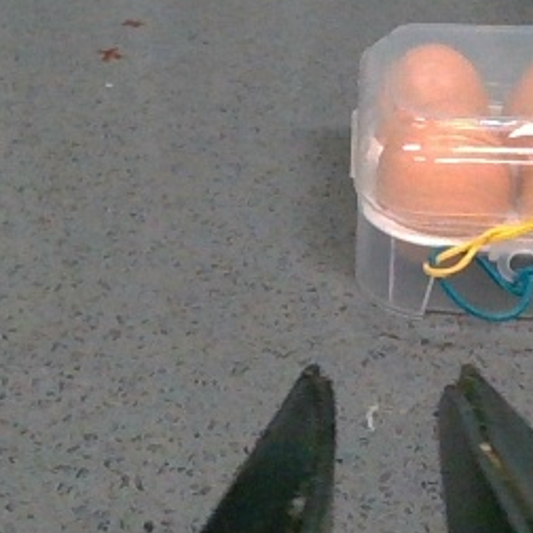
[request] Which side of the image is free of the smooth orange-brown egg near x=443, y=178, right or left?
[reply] left
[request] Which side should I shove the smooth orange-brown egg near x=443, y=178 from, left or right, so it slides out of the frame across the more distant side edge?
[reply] right
